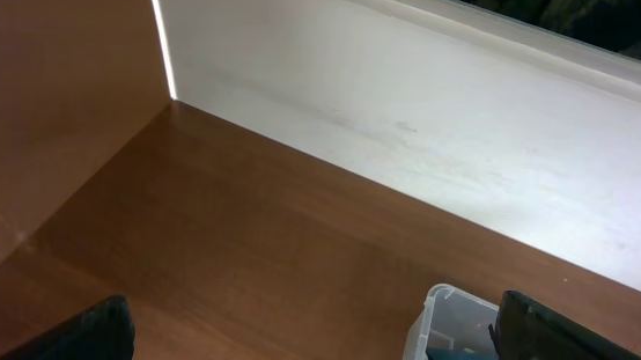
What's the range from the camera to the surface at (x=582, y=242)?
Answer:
0.730 m.
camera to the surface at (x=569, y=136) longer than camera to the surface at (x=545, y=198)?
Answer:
No.
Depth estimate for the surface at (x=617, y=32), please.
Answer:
0.692 m.
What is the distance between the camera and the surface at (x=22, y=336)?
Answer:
0.547 m.
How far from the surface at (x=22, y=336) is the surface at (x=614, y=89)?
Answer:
0.922 m.
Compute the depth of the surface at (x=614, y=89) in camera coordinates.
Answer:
0.519 m.
